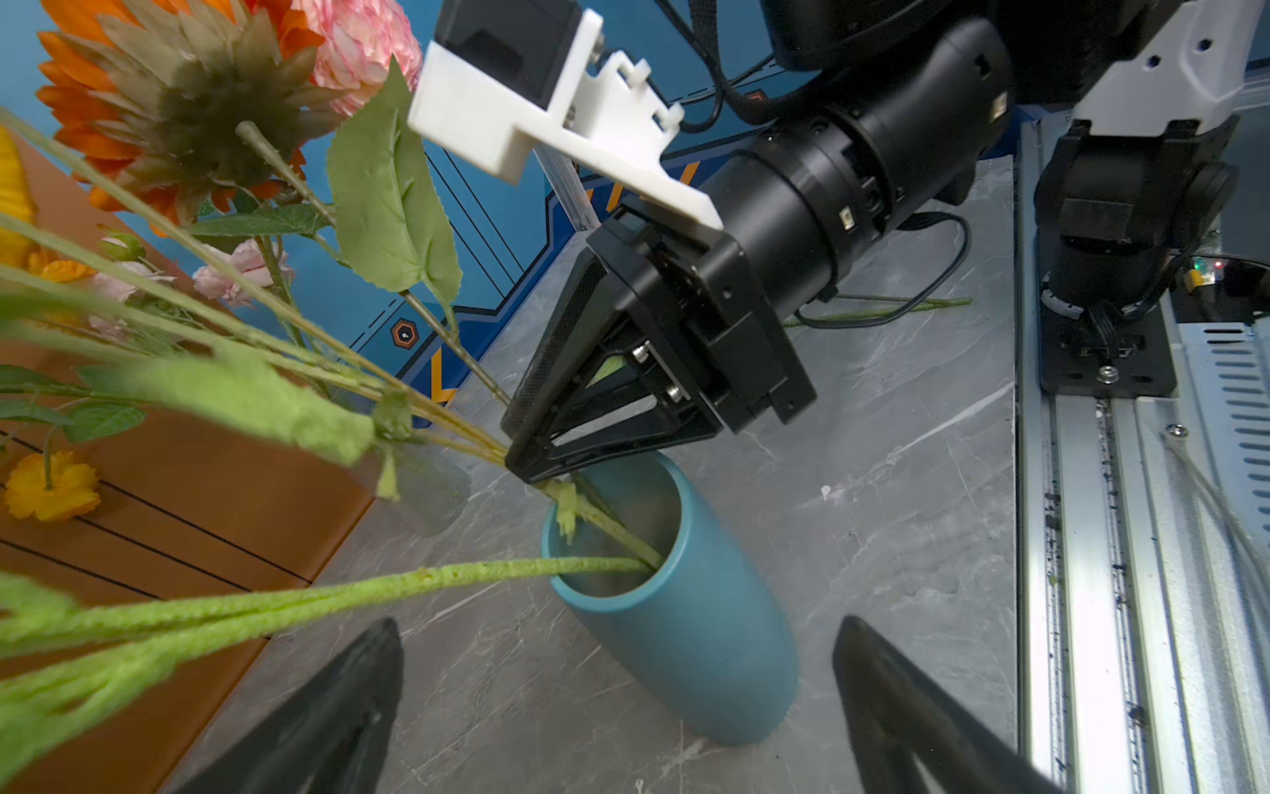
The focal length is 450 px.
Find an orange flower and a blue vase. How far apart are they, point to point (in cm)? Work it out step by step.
Orange flower: pixel (161, 70), depth: about 15.7 cm
Blue vase: pixel (694, 626), depth: about 18.6 cm
Offset across the image: about 27.8 cm
Depth offset = 18.6 - 15.7 = 2.9 cm
Total distance = sqrt(offset across the image^2 + depth offset^2) = sqrt(27.8^2 + 2.9^2) = 28.0 cm
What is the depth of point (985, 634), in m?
0.28
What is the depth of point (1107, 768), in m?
0.23
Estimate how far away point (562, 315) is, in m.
0.17
